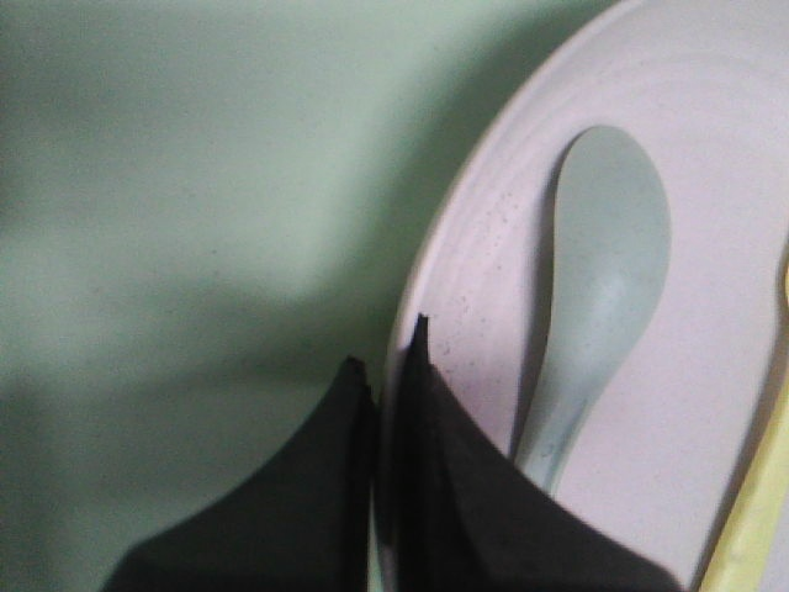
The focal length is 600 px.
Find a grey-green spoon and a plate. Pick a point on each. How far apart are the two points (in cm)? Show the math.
Grey-green spoon: pixel (612, 233), depth: about 15.8 cm
Plate: pixel (686, 74), depth: about 17.2 cm
Offset in the image plane: about 5.2 cm
Depth offset = 17.2 - 15.8 = 1.4 cm
Distance = sqrt(offset in the image plane^2 + depth offset^2) = sqrt(5.2^2 + 1.4^2) = 5.4 cm
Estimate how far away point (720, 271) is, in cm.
19.5
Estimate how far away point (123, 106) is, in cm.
11.9
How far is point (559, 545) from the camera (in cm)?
6.3
